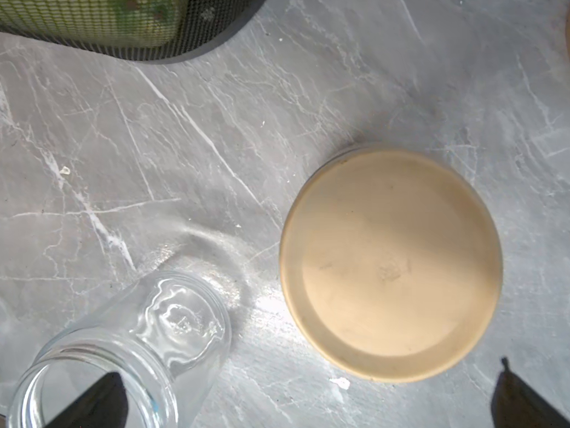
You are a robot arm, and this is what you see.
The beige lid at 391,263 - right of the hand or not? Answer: yes
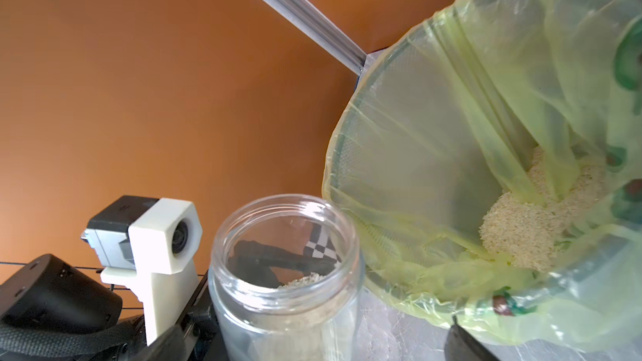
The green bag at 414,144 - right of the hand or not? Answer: yes
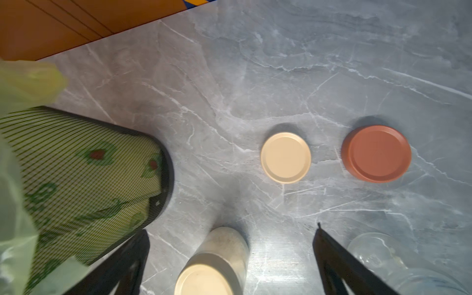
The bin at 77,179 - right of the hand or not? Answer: no
